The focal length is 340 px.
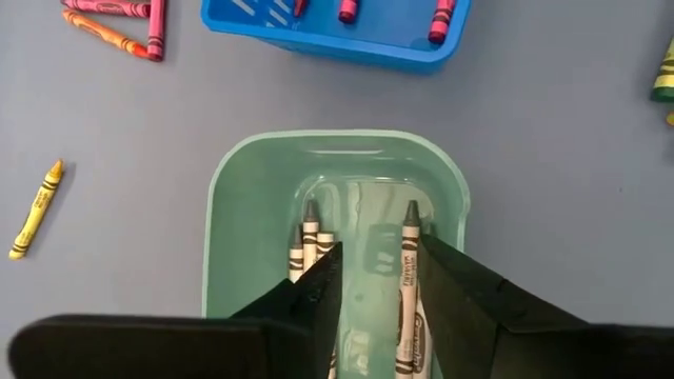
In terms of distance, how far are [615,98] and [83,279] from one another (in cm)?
34.5

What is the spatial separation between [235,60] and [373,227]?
134mm

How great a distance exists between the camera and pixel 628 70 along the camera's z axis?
146 mm

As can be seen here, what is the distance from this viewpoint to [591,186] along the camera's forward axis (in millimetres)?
149

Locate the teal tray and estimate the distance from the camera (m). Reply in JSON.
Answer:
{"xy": [337, 220], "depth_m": 0.184}

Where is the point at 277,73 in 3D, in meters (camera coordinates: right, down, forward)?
(-0.037, -0.071, 0.202)

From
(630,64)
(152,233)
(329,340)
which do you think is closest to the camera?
(329,340)

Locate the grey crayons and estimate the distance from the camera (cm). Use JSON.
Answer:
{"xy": [407, 284], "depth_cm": 16.6}

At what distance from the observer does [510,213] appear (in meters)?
0.160

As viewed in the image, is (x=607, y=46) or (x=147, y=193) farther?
(x=147, y=193)

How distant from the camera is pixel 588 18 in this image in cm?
15.1

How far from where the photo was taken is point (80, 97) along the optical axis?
0.256m

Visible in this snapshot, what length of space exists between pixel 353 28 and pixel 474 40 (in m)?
0.063

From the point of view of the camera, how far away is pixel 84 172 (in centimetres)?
25.3

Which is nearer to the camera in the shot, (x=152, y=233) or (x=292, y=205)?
(x=292, y=205)

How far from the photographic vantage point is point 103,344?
0.117ft

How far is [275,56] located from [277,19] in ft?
0.074

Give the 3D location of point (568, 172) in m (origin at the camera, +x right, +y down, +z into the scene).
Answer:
(0.103, -0.009, 0.152)

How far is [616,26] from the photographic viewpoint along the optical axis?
14.7cm
